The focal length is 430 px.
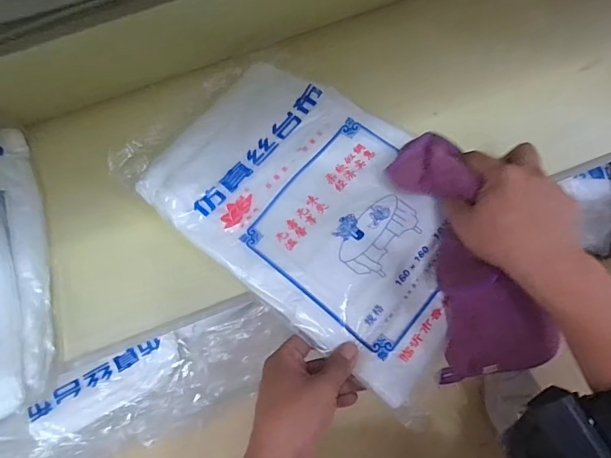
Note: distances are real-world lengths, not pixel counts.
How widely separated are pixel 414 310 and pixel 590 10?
0.441 m

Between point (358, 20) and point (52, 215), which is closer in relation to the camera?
point (52, 215)

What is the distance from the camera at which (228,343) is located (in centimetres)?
59.6

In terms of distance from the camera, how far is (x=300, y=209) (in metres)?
0.436

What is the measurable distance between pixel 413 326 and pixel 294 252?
0.132m

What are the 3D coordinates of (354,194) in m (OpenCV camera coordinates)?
(0.050, -0.035, 0.435)

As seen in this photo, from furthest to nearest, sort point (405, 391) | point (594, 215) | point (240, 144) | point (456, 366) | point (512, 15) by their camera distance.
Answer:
point (594, 215) > point (512, 15) > point (240, 144) > point (456, 366) > point (405, 391)

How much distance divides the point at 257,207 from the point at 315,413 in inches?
8.10

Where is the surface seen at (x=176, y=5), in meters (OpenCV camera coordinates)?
(-0.160, -0.277, 0.533)

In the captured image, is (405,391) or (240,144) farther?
(240,144)

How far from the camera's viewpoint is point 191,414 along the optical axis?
0.595m

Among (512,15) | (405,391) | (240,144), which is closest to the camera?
(405,391)

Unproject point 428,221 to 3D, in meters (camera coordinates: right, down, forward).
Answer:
(0.122, -0.008, 0.421)

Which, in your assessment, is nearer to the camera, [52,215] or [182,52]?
[52,215]

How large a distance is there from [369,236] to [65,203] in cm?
33.6

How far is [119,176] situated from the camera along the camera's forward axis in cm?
44.7

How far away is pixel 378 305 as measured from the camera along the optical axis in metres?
0.407

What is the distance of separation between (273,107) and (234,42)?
15.4 cm

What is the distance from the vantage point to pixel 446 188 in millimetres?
382

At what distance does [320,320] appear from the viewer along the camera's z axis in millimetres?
401

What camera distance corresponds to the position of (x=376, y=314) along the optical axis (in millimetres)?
405

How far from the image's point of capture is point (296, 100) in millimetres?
483

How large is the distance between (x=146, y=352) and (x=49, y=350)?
18.0cm
